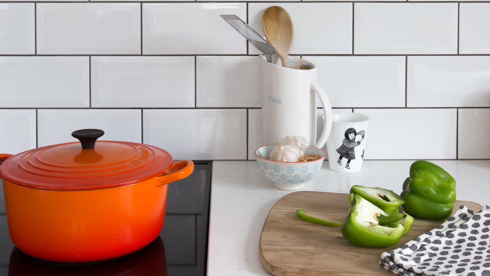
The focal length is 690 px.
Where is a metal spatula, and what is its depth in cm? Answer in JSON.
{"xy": [250, 35], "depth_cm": 122.6}
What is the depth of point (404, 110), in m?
1.386
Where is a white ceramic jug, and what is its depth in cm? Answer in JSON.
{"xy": [291, 102], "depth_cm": 126.9}
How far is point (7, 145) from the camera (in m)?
1.381
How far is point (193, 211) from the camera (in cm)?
113.0
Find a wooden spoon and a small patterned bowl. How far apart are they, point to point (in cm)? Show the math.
Wooden spoon: pixel (278, 31), depth ≈ 132.1 cm
Small patterned bowl: pixel (288, 169), depth ≈ 116.2 cm
Difference across the image ≈ 25.7 cm
Depth difference = 132.1 − 116.2 = 15.9 cm
Straight-line distance = √(difference across the image² + depth difference²) = √(25.7² + 15.9²) = 30.2 cm
